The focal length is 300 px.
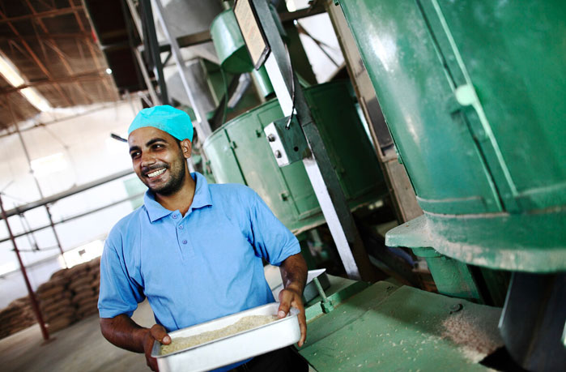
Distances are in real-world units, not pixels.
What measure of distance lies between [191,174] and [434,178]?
1.31 m

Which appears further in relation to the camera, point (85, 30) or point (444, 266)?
point (85, 30)

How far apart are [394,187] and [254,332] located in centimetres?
258

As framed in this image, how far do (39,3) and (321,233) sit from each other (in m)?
12.0

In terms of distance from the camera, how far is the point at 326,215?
2.05m

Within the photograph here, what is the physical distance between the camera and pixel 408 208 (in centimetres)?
312

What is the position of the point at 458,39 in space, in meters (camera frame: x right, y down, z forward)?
(0.47, -0.40, 0.80)

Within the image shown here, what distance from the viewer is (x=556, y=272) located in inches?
30.2

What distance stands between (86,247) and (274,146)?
13199 millimetres

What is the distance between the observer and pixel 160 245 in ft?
4.67

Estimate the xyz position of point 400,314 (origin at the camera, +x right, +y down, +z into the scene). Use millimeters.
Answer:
(549, 602, 1385)

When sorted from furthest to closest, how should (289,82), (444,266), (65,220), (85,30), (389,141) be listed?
(85,30) > (65,220) > (389,141) > (289,82) > (444,266)

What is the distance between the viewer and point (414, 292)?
60.4 inches

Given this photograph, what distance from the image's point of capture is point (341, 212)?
6.64ft

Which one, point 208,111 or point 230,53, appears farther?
point 208,111

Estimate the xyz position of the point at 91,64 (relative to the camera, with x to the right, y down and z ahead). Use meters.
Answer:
(-8.75, -5.56, 13.57)

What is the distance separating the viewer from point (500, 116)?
0.79m

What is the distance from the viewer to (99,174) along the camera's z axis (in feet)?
45.3

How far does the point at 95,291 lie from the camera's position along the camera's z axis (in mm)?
8766

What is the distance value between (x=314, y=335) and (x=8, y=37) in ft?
46.4

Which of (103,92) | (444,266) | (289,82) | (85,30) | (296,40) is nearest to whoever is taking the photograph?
(444,266)

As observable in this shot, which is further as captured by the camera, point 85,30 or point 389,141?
point 85,30

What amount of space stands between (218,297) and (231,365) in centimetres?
32
